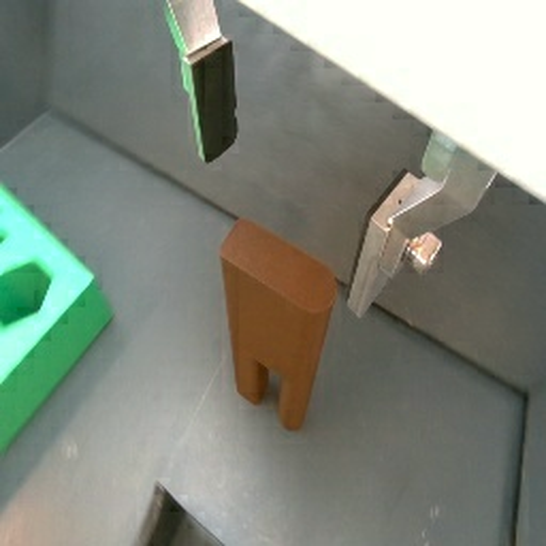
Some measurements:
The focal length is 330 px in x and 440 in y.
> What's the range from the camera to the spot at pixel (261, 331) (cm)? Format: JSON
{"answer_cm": 20.1}
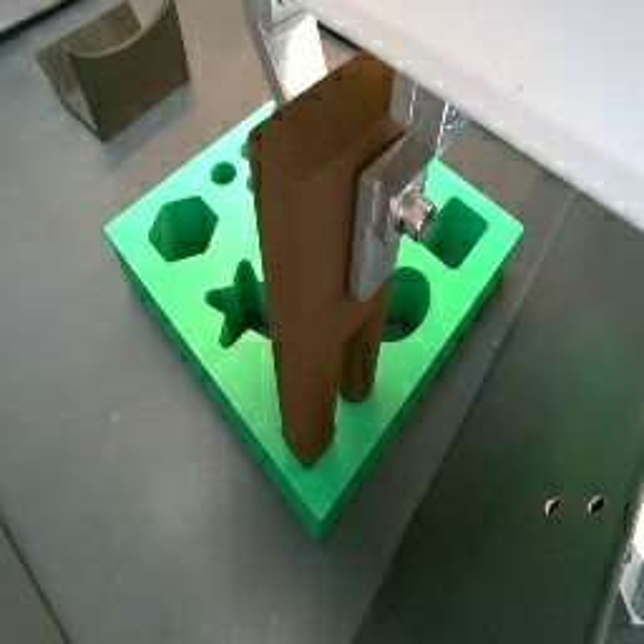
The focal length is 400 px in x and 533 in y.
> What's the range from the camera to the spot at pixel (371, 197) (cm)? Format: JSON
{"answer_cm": 12.5}
